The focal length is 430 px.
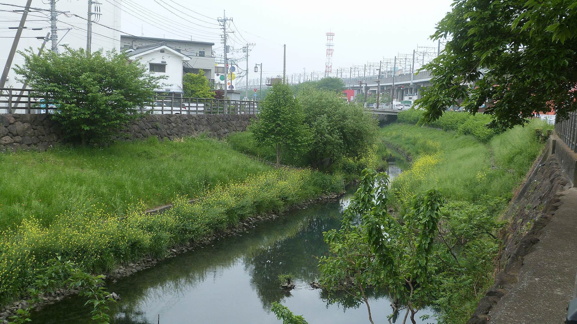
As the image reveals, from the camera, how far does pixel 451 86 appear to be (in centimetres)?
834

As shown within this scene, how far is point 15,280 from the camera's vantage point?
413 inches

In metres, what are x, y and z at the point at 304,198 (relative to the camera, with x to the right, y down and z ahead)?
(0.91, 2.09, 24.11)

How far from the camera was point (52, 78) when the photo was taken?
59.7ft

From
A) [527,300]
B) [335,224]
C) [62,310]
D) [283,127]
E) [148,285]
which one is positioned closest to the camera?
[527,300]

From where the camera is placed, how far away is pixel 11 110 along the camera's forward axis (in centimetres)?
1788

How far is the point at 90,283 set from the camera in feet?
17.8

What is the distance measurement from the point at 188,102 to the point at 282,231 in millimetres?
13596

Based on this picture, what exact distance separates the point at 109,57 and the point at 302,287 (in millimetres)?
14579

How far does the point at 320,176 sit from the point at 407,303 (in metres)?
19.0

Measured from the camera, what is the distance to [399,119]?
61.9 m

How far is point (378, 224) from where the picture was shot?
22.0 ft

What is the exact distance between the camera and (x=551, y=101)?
9844 millimetres

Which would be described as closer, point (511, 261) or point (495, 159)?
point (511, 261)

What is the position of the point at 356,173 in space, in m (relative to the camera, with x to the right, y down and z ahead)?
(5.03, 0.84, 31.31)

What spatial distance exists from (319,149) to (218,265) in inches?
549

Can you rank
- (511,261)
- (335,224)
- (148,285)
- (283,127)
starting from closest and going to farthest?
(511,261), (148,285), (335,224), (283,127)

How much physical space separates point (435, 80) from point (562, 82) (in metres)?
2.33

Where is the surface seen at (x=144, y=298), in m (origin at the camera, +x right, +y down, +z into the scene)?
(-4.13, 3.92, 12.23)

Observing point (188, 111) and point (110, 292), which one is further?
point (188, 111)

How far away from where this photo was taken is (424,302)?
10.8 meters

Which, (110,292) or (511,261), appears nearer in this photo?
(511,261)

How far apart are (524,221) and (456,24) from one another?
204 inches
